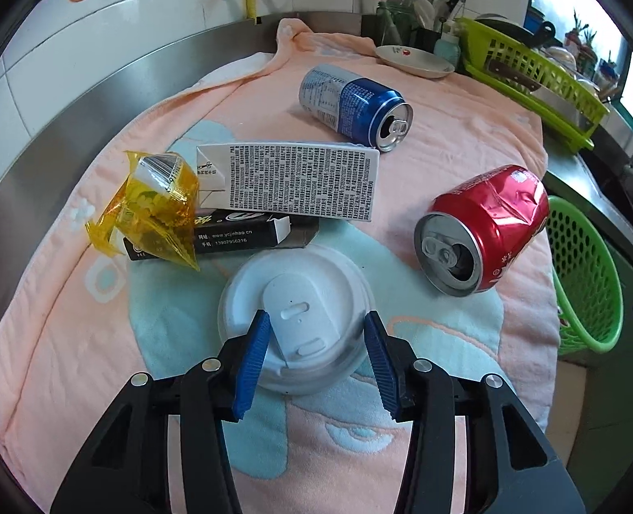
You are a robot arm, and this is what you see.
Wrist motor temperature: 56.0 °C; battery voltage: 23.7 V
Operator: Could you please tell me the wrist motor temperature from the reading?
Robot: The wrist motor temperature is 56.0 °C.
Operator: Estimate the camera's range to the white cup lid near (294, 312). In millimeters, please.
Robot: 125 mm.
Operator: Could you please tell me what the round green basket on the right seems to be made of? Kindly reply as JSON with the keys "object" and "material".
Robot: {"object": "round green basket", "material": "plastic"}
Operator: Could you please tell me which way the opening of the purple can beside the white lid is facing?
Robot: The can is red, not purple; its top faces the lower left.
Operator: What is the depth value of the white carton near (290, 178)? In millimeters, please.
Robot: 130 mm.
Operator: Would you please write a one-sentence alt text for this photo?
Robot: A black two-fingered gripper reaches toward a white plastic lid on a peach cloth, with drink cans, boxes and a crumpled wrapper nearby.
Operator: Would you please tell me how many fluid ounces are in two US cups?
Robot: Two US cups contain 16 US fluid ounces.
Operator: Estimate the distance that separates pixel (409, 401) and the white cup lid near (294, 312). In millimeters, please.
Robot: 74 mm.
Operator: Along the viewing direction, how far away is the black box near (217, 235)? In millimeters, please.
Robot: 132 mm.
